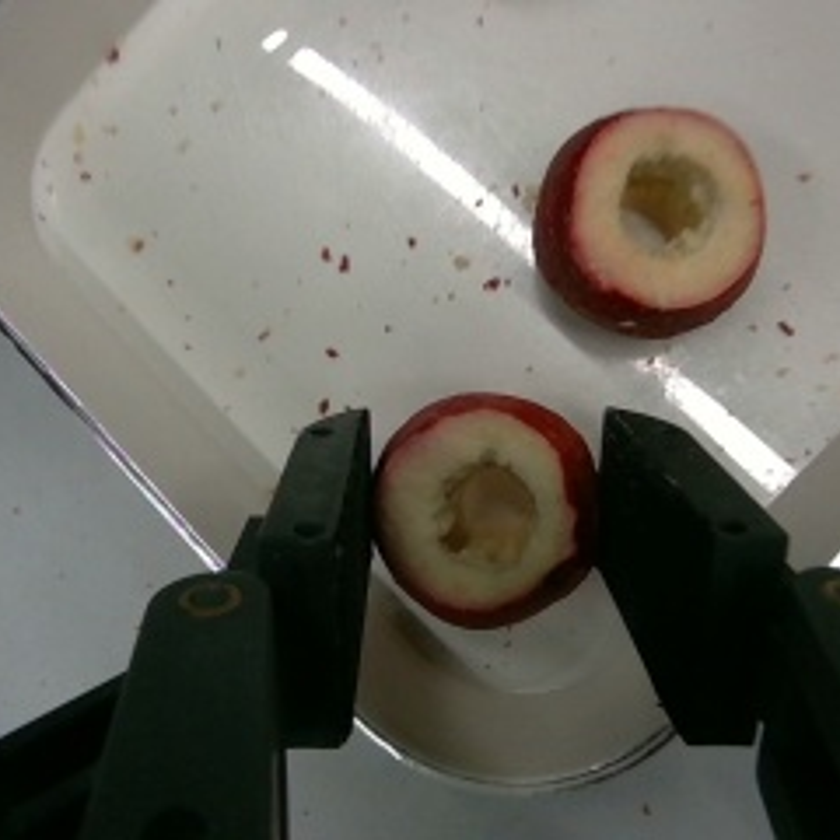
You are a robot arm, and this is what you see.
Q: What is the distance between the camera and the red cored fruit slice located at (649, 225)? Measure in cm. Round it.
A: 11 centimetres
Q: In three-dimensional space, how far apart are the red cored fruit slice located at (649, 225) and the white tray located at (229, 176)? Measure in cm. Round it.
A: 7 centimetres
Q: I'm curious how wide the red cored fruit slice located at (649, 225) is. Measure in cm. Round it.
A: 3 centimetres
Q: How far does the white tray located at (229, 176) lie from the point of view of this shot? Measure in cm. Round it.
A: 13 centimetres
